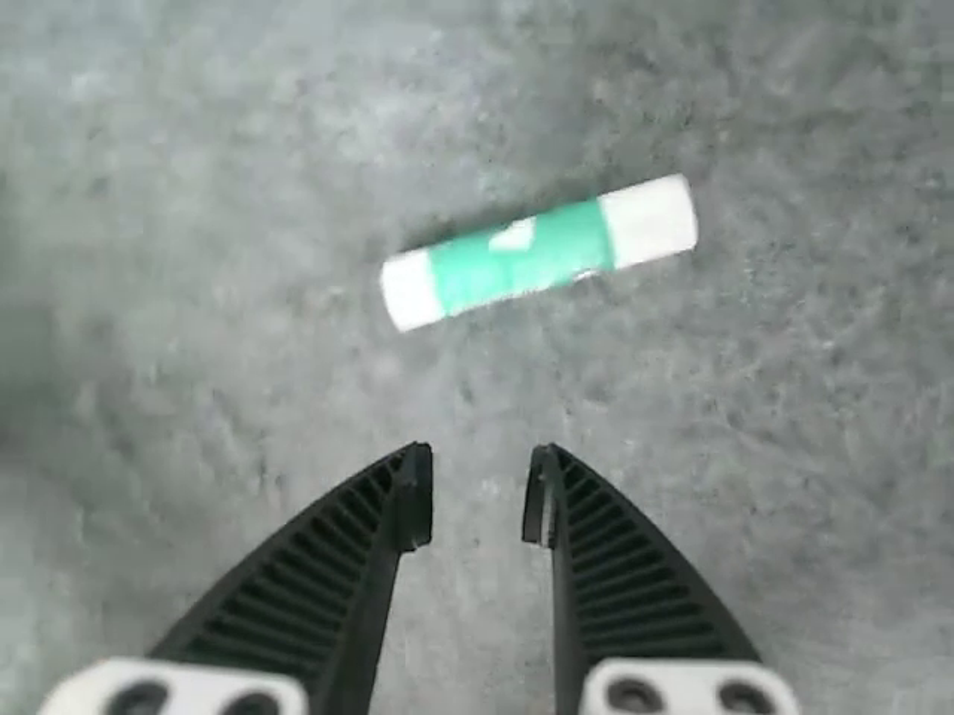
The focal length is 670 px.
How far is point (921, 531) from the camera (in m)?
0.206
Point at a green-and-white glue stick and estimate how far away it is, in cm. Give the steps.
Position in the image: (537, 250)
Endpoints: (384, 297), (694, 208)
Apparent size = sqrt((694 - 384)^2 + (297 - 208)^2) = 323 px
True size: about 8.4 cm
Depth = focal length * true size / apparent size = 670 * 8.4 / 323 = 17.4 cm
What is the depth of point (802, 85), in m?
0.176
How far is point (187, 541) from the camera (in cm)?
22.5
